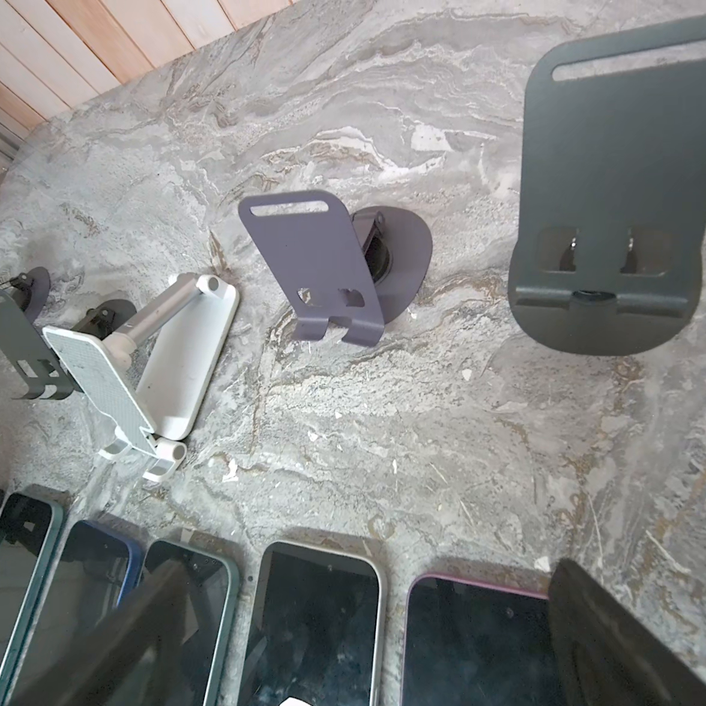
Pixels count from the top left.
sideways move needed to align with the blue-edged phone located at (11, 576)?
Roughly 0.256 m to the left.
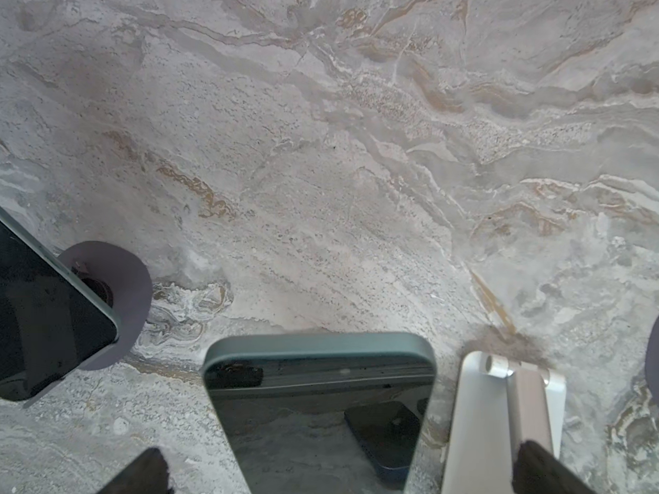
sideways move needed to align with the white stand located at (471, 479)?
Roughly 0.082 m to the right.
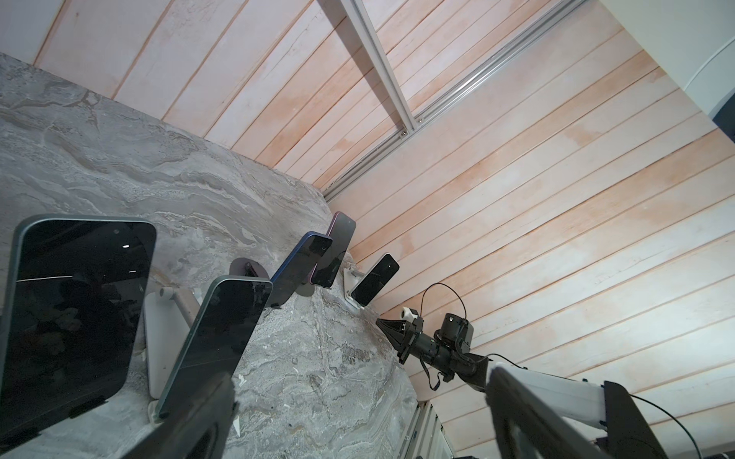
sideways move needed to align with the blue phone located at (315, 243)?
Roughly 0.064 m to the left.
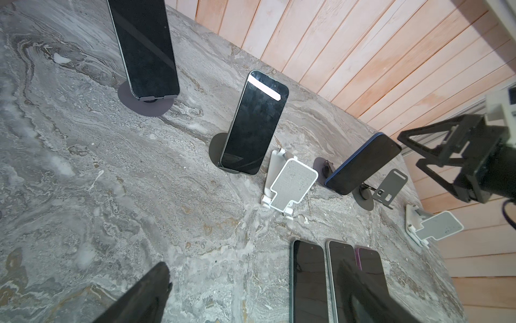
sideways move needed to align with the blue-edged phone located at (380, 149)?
Roughly 0.253 m to the right.
